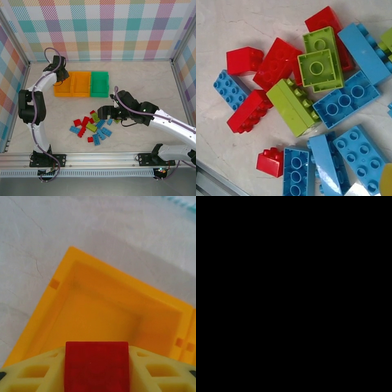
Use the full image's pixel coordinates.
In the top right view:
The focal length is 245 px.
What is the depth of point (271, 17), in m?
0.33
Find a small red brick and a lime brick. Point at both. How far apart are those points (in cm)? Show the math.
Small red brick: at (270, 162), depth ≈ 28.8 cm
Lime brick: at (294, 104), depth ≈ 27.4 cm
Difference across the image ≈ 7.4 cm
Depth difference = 28.8 - 27.4 = 1.4 cm
Distance = √(difference across the image² + depth difference²) = √(7.4² + 1.4²) = 7.5 cm
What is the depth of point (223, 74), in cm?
34.7
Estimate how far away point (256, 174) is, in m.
0.34
